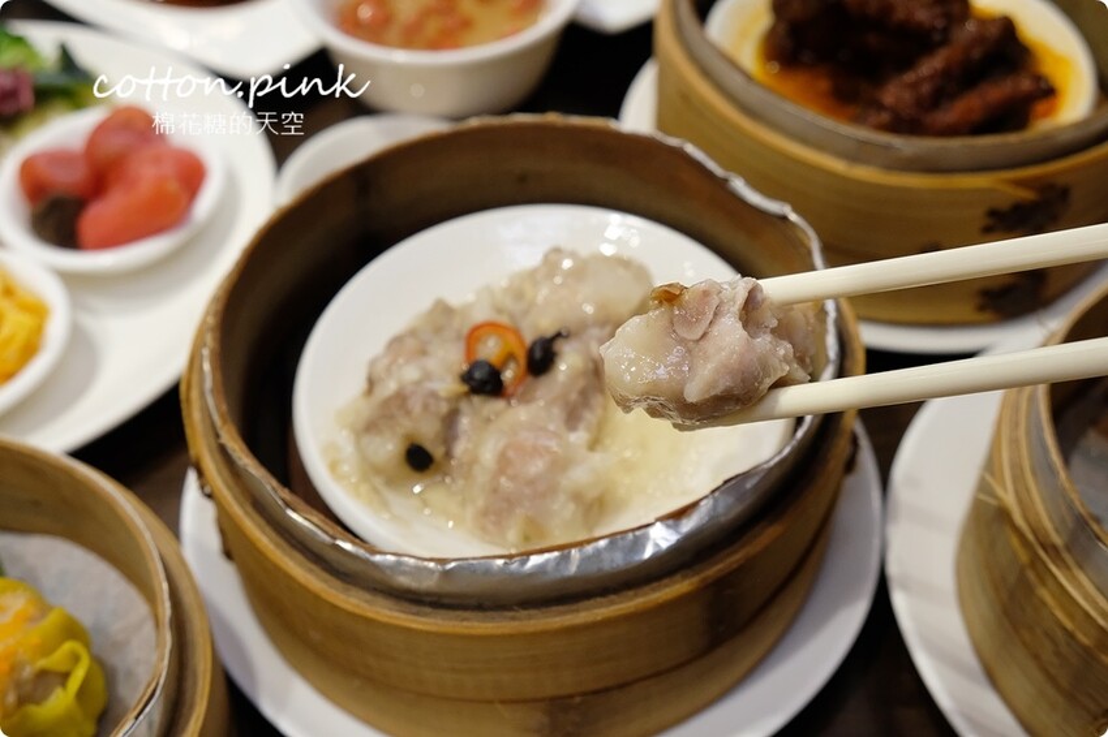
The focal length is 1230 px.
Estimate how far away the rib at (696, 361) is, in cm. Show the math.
Edge pixels: (603, 365), (819, 339)
Physical span ≈ 4.7 cm
Apparent span = √((819 − 603)² + (365 − 339)²) = 218 px
Distance = focal length × physical span / apparent span = 1230 × 4.7 / 218 = 26.5 cm
